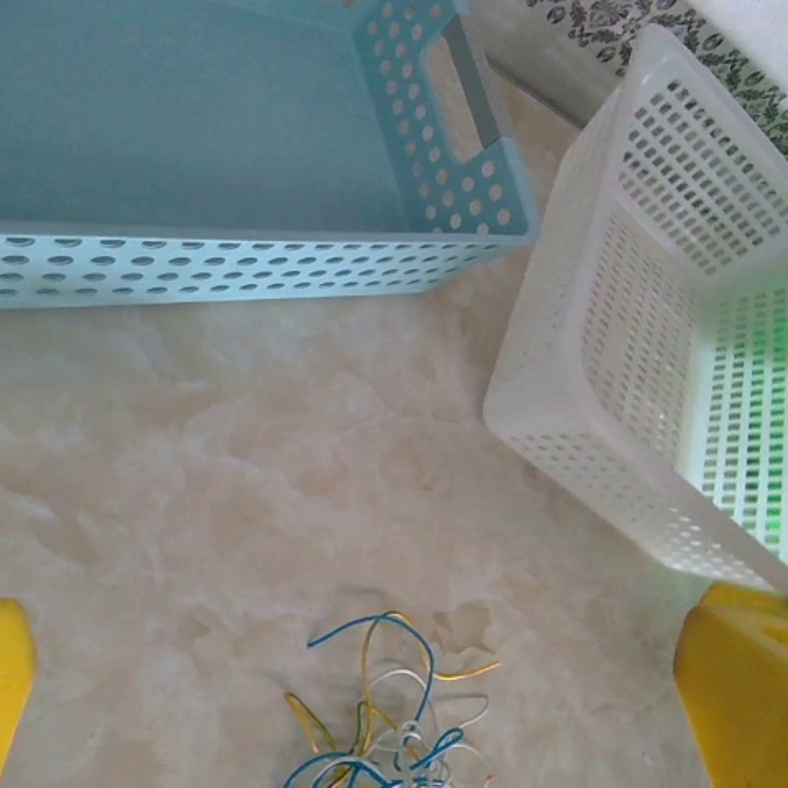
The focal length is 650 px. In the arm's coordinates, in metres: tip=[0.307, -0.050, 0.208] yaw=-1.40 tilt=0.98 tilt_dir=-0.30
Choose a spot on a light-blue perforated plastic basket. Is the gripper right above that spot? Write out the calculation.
Light-blue perforated plastic basket: at (66, 151)
Where the gripper would land: (71, 645)
Gap right in the picture ~ -0.037 m
Gap up in the picture ~ 0.214 m
Picture right, in the arm's axes = (cos(yaw), sin(yaw)) = (cos(-1.40), sin(-1.40)) = (0.170, -0.985)
Picture up, in the arm's axes = (-sin(yaw), cos(yaw)) = (0.985, 0.170)
Move = gap right * picture right + gap up * picture up = -0.037 * (0.170, -0.985) + 0.214 * (0.985, 0.170) = (0.205, 0.073) m
Target = tip + move = (0.307, -0.050) + (0.205, 0.073) = (0.512, 0.023) m
Distance to move = sqrt(0.205**2 + 0.073**2) = 0.218 m
Lined up (within 0.02 m)? 0.218 >= 0.02, so no
